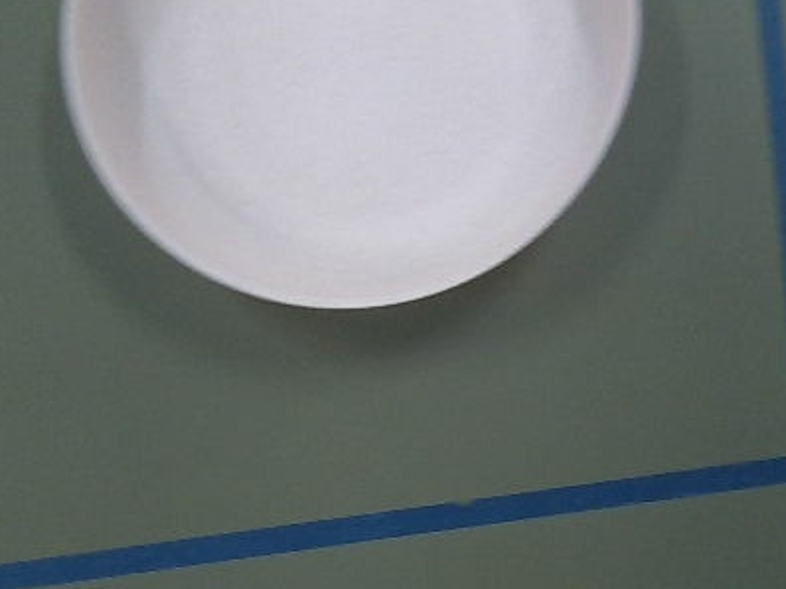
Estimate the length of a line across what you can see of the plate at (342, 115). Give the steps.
Physical size ≈ 19.5 cm
Opposite edges: (72, 117), (621, 117)
Size in pixels = 621 − 72 = 549 px
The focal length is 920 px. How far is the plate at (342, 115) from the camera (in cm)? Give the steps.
Distance from the camera = focal length × physical size / size in pixels = 920 × 19.5 / 549 = 32.7 cm
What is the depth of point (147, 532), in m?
0.341
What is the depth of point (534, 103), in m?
0.349
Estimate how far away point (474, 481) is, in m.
0.347
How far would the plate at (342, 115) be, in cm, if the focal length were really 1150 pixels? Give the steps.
Distance from the camera = focal length × physical size / size in pixels = 1150 × 19.5 / 549 = 40.8 cm
